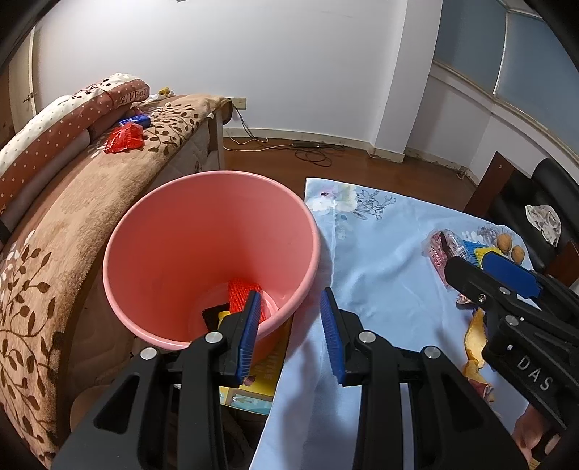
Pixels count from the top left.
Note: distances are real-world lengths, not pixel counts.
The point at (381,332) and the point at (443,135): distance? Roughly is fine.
My estimate is 221 cm.
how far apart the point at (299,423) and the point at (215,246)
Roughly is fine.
My estimate is 27 cm.
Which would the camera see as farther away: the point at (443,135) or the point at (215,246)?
The point at (443,135) sits farther back.
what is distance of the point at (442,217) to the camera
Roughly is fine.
Its depth is about 31 cm.
